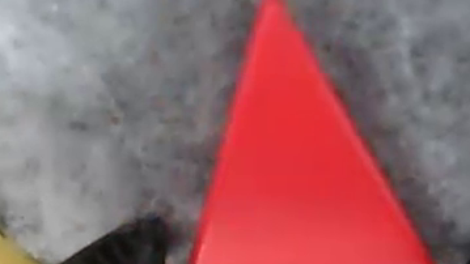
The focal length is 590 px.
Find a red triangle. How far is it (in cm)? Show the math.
Pixel: (308, 259)
Endpoints: (209, 195), (428, 256)
Span in the image = sqrt((428 - 209)^2 + (256 - 195)^2) = 227 px
True span: about 4.2 cm
Depth = focal length * true span / span in the image = 590 * 4.2 / 227 = 10.9 cm
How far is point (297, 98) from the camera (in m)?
0.093
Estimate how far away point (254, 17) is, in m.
0.094
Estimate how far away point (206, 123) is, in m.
0.104
